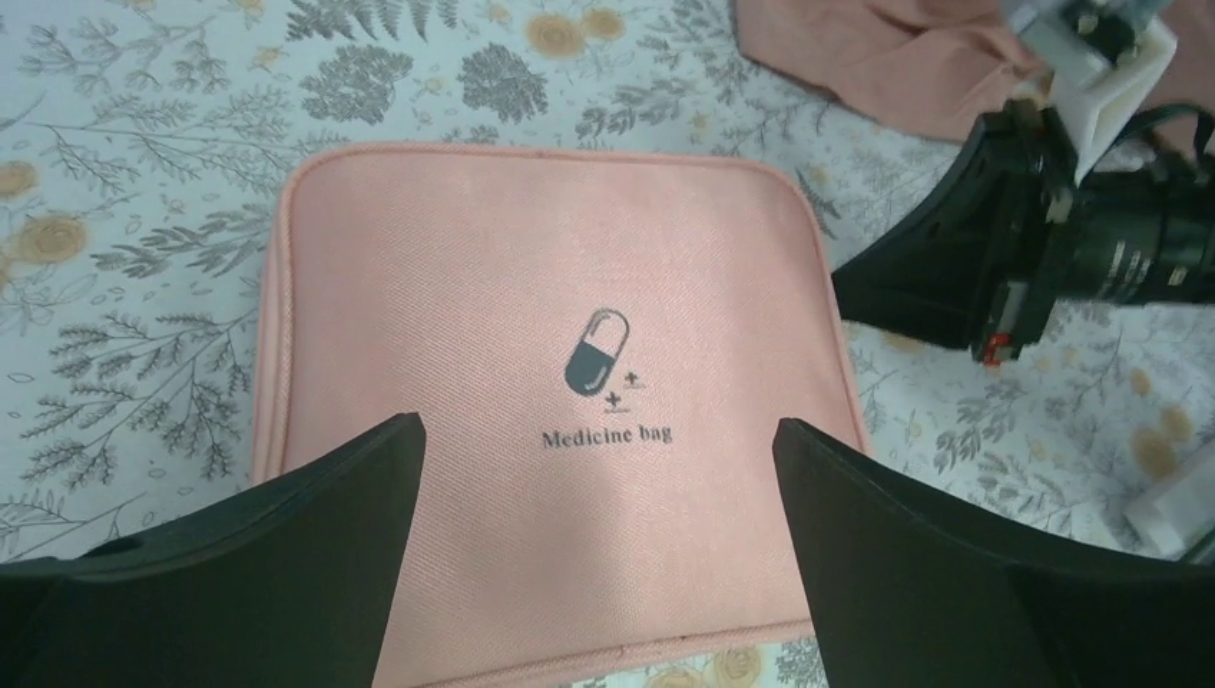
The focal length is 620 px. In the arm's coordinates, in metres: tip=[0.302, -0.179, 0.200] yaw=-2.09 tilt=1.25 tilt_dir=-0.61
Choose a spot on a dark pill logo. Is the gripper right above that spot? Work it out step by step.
Dark pill logo: pixel (605, 336)
Where the gripper would land: (543, 483)
Gap right in the picture ≈ 0.022 m
Gap up in the picture ≈ 0.060 m
Picture right, in the arm's axes = (cos(yaw), sin(yaw)) = (cos(-2.09), sin(-2.09)) = (-0.496, -0.868)
Picture up, in the arm's axes = (-sin(yaw), cos(yaw)) = (0.868, -0.496)
Move = gap right · picture right + gap up · picture up = 0.022 · (-0.496, -0.868) + 0.060 · (0.868, -0.496) = (0.041, -0.049) m
New position = tip + move = (0.302, -0.179) + (0.041, -0.049) = (0.343, -0.228) m
Length of the move = √(0.041² + (-0.049)²) = 0.064 m
Lined up (within 0.02 m)? 0.064 ≥ 0.02, so no
